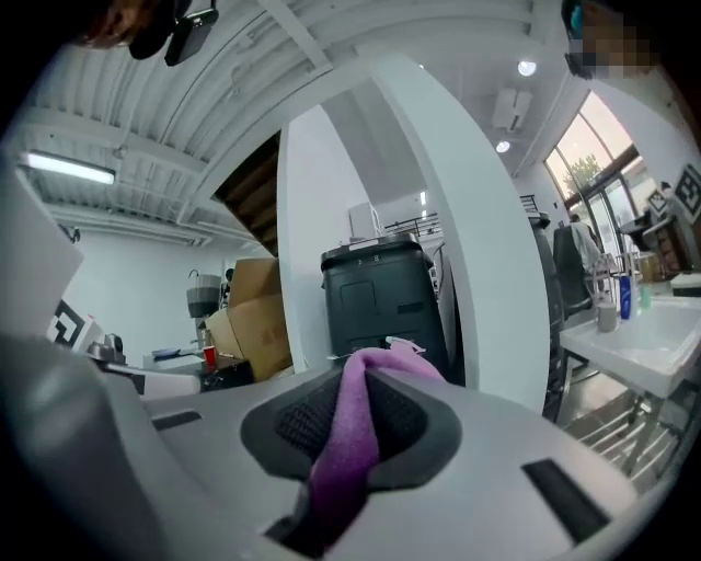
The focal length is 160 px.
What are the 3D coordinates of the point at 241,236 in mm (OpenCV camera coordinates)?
(-2177, -945, 2792)

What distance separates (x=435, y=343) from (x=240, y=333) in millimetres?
962

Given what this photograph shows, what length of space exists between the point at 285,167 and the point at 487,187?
121.3cm

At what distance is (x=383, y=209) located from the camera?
5.070m

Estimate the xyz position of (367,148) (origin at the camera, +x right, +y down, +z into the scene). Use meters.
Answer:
(0.291, -2.748, 2.767)

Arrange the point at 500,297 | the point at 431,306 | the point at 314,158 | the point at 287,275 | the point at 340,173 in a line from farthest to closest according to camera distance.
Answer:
the point at 340,173
the point at 314,158
the point at 287,275
the point at 431,306
the point at 500,297

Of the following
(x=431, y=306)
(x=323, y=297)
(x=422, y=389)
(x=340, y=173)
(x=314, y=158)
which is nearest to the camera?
(x=422, y=389)

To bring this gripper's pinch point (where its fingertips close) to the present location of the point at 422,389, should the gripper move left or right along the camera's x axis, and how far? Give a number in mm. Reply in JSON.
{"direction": "right", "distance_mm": 42}

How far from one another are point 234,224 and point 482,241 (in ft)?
11.198

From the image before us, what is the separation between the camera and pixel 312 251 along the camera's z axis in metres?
1.099

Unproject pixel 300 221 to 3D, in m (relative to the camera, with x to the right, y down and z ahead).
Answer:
(-0.349, -0.418, 1.032)

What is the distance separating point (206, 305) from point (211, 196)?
1458mm

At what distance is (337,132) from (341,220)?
2109 mm

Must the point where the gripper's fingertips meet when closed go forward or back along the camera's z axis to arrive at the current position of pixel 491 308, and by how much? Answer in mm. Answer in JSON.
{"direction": "forward", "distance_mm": 220}

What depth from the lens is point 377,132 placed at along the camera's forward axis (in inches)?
93.33

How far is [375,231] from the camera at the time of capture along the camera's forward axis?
1.786 meters

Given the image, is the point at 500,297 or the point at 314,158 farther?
the point at 314,158

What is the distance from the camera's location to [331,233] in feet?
4.639

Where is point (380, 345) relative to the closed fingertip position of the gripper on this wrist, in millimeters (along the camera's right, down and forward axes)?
(128, 218, 591)

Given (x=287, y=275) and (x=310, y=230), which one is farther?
(x=310, y=230)

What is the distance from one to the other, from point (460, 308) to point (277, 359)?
989 mm

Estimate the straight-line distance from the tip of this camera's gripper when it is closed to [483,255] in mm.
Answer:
418

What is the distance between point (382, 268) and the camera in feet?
2.385

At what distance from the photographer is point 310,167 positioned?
127.1 cm

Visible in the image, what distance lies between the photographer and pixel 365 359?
10.6 cm

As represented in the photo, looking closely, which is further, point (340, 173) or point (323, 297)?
point (340, 173)

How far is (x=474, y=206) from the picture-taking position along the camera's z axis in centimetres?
34.6
